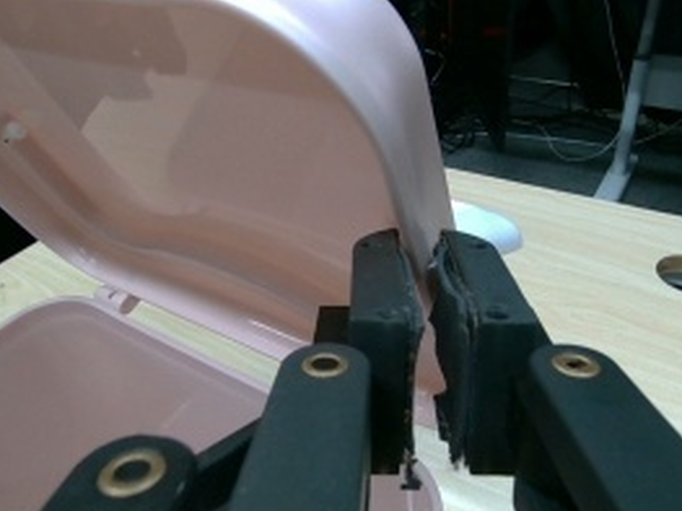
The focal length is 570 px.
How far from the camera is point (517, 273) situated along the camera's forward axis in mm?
453

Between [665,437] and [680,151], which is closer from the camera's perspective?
[665,437]

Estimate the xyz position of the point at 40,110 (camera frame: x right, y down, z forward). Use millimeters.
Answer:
(-104, -51, 199)

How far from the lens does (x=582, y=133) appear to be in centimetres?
195.1

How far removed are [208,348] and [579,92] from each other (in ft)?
6.480

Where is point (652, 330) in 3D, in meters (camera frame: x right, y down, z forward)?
(0.222, 0.054, 0.390)

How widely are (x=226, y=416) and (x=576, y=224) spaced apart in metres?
0.377

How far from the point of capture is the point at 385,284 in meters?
0.084

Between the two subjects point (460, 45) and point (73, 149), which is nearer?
point (73, 149)

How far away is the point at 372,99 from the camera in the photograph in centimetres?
8.5

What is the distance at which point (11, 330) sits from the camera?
0.267 meters

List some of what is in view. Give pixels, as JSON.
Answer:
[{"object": "lid", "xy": [146, 151]}]

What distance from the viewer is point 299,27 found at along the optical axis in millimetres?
82

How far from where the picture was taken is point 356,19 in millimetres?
86

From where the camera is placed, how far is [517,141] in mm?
1960

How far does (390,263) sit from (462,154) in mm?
1913

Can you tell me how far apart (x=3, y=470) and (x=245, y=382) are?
0.484 ft

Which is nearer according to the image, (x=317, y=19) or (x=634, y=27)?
(x=317, y=19)
